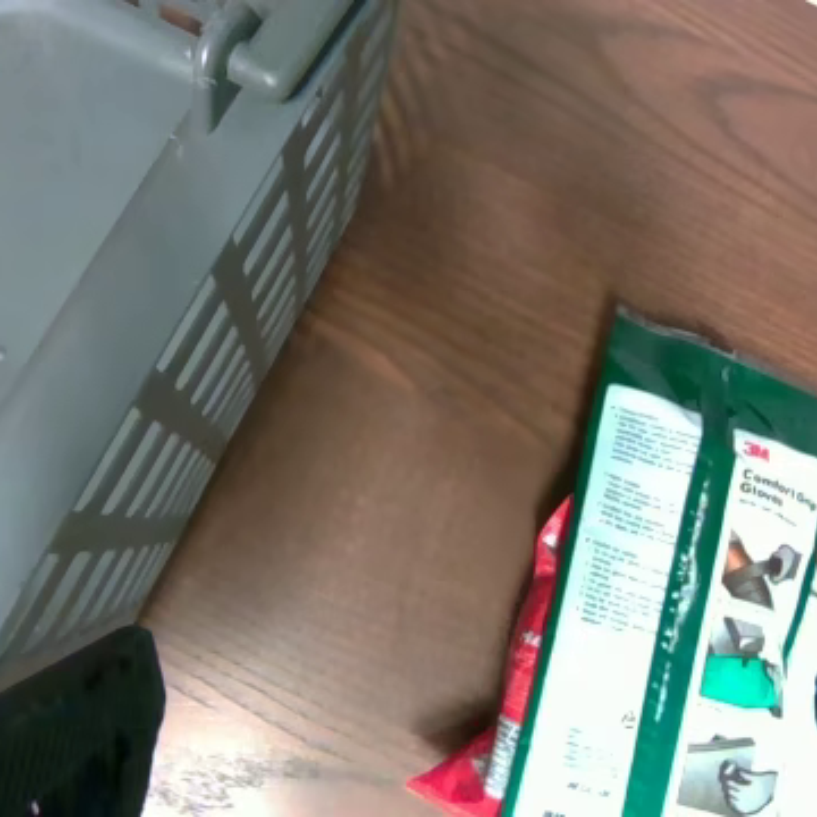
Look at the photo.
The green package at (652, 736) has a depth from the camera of 0.331 meters.
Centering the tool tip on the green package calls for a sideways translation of 0.076 meters to the right.
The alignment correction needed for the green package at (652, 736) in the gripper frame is 0.076 meters to the right and 0.205 meters down.
